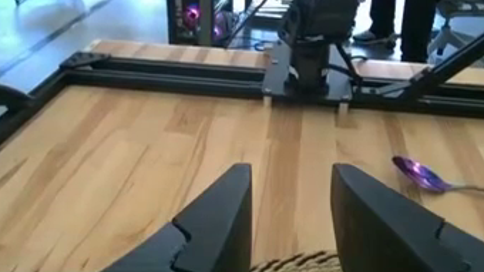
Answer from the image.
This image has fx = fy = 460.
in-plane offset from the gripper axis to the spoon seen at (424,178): right 18 cm, then down 19 cm
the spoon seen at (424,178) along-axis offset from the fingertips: 35 cm
